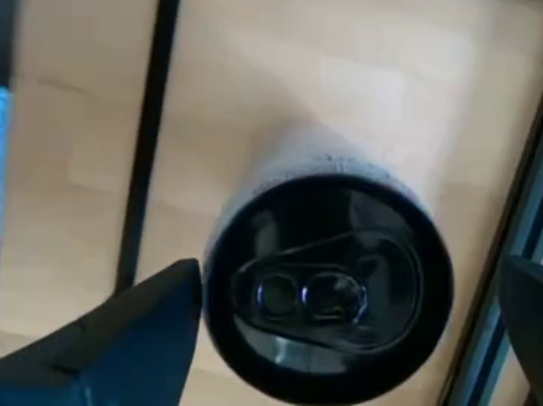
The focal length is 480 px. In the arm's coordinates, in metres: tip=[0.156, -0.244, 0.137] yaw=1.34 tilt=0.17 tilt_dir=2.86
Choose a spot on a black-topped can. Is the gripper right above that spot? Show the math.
Black-topped can: pixel (329, 265)
Going straight down, the gripper lands at: (350, 288)
Gap right in the picture ≈ -0.006 m
Gap up in the picture ≈ 0.008 m
Picture right, in the arm's axes = (cos(yaw), sin(yaw)) = (cos(1.34), sin(1.34)) = (0.229, 0.973)
Picture up, in the arm's axes = (-sin(yaw), cos(yaw)) = (-0.973, 0.229)
Move = gap right × picture right + gap up × picture up = -0.006 × (0.229, 0.973) + 0.008 × (-0.973, 0.229) = (-0.009, -0.004) m
Goal = tip + move = (0.156, -0.244) + (-0.009, -0.004) = (0.147, -0.248) m
Length of the move = √((-0.009)² + (-0.004)²) = 0.010 m
Lined up (within 0.02 m)? 0.010 < 0.02, so yes
